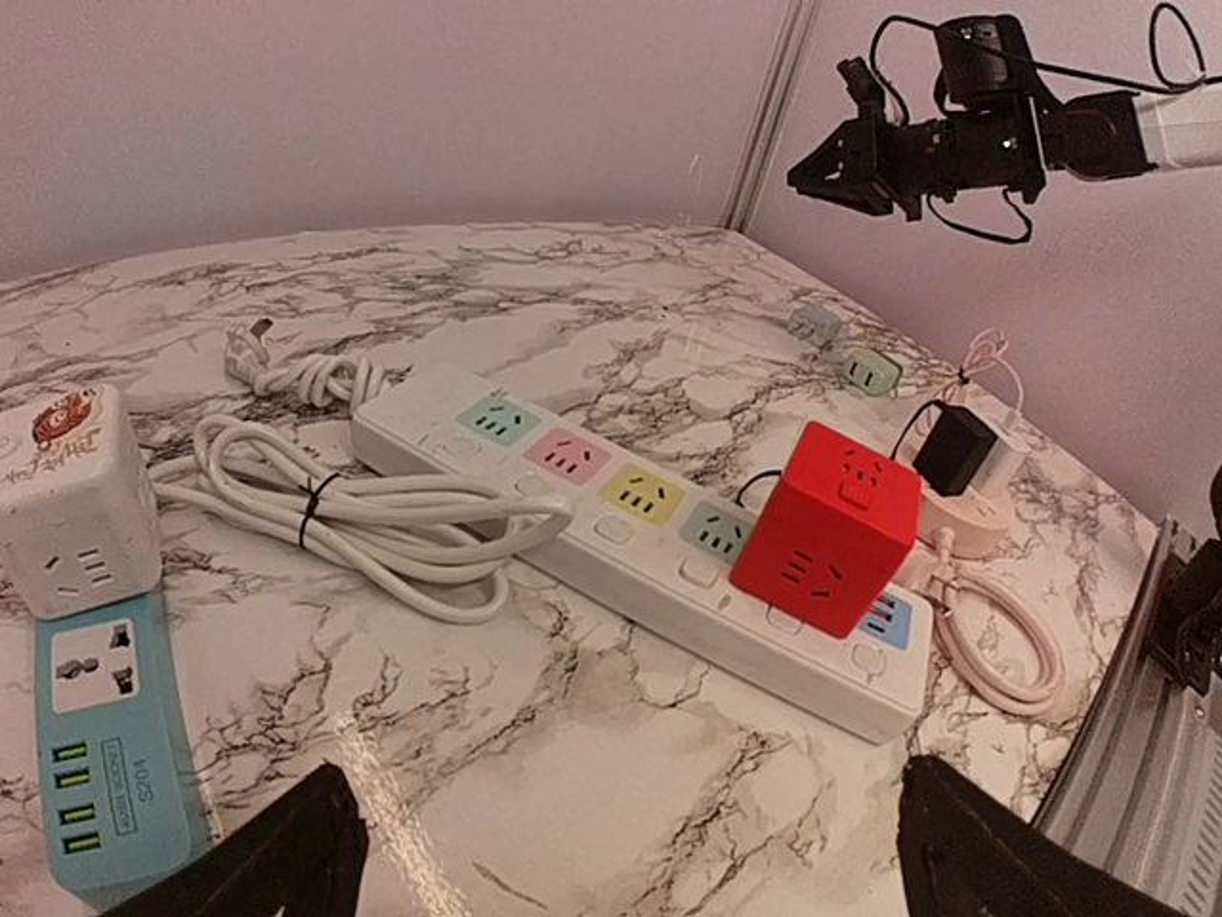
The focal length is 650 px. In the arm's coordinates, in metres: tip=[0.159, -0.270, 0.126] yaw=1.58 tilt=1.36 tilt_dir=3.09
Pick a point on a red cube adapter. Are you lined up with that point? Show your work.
Red cube adapter: pixel (833, 533)
Spot straight below the gripper: below the image
Gap right in the image ≈ 0.092 m
Gap up in the image ≈ 0.132 m
Image right, in the arm's axes = (cos(yaw), sin(yaw)) = (cos(1.58), sin(1.58)) = (-0.009, 1.000)
Image up, in the arm's axes = (-sin(yaw), cos(yaw)) = (-1.000, -0.009)
Move = gap right × image right + gap up × image up = 0.092 × (-0.009, 1.000) + 0.132 × (-1.000, -0.009) = (-0.133, 0.091) m
Target = tip + move = (0.159, -0.270) + (-0.133, 0.091) = (0.026, -0.179) m
Distance to move = √((-0.133)² + 0.091²) = 0.161 m
Lined up (within 0.02 m)? 0.161 ≥ 0.02, so no
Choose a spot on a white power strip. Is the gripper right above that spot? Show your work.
White power strip: pixel (652, 545)
Spot straight below the gripper: below the image
Gap right in the image ≈ 0.035 m
Gap up in the image ≈ 0.163 m
Image right, in the arm's axes = (cos(yaw), sin(yaw)) = (cos(1.58), sin(1.58)) = (-0.009, 1.000)
Image up, in the arm's axes = (-sin(yaw), cos(yaw)) = (-1.000, -0.009)
Move = gap right × image right + gap up × image up = 0.035 × (-0.009, 1.000) + 0.163 × (-1.000, -0.009) = (-0.163, 0.034) m
Target = tip + move = (0.159, -0.270) + (-0.163, 0.034) = (-0.004, -0.236) m
Distance to move = √((-0.163)² + 0.034²) = 0.167 m
Lined up (within 0.02 m)? 0.167 ≥ 0.02, so no
